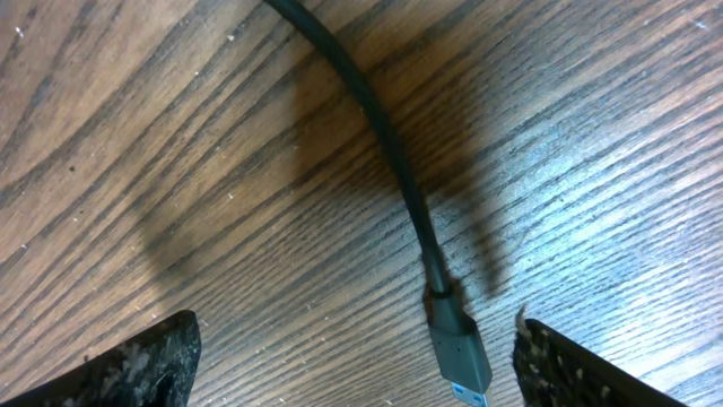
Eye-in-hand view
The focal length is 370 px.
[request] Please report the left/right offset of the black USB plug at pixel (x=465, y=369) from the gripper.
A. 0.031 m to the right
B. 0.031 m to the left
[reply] A
